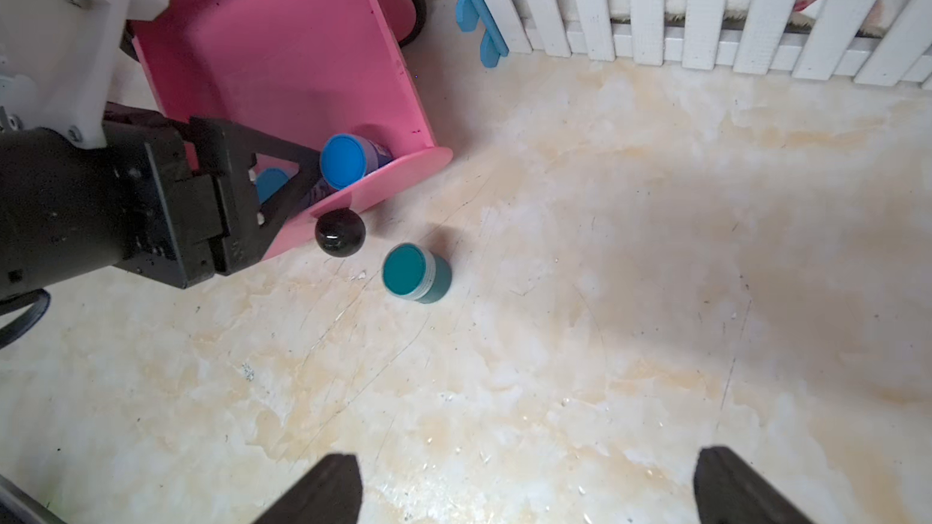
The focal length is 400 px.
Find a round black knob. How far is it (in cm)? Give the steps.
Position in the image: (340, 230)
Endpoints: (318, 244), (362, 222)
Size in the image = √((362 - 318)² + (244 - 222)²) = 49 px
Real size ≈ 3.0 cm
Depth = focal length · real size / size in the image = 400 · 3.0 / 49 = 24.5 cm
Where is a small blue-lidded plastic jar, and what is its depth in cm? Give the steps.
Position in the image: (416, 272)
Endpoints: (384, 262), (448, 286)
Size in the image = √((448 - 384)² + (286 - 262)²) = 68 px
Real size ≈ 4.4 cm
Depth = focal length · real size / size in the image = 400 · 4.4 / 68 = 25.9 cm
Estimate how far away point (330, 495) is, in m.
0.085
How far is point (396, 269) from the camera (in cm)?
25.7
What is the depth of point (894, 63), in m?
0.209
